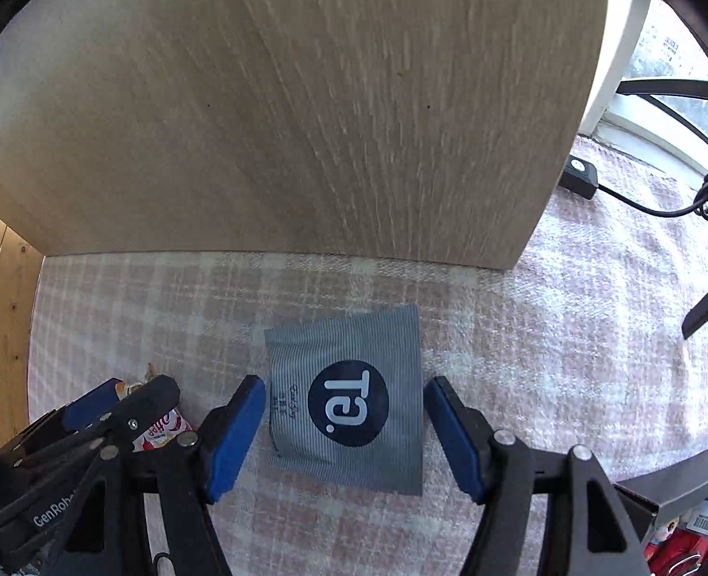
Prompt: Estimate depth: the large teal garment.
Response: This photo doesn't show any large teal garment.

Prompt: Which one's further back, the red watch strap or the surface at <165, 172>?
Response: I can't answer that: there isn't a red watch strap in the photo.

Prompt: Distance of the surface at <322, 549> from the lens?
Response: I'd say 10.4 cm.

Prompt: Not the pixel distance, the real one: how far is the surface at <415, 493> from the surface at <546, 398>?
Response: Best guess: 7.2 cm.

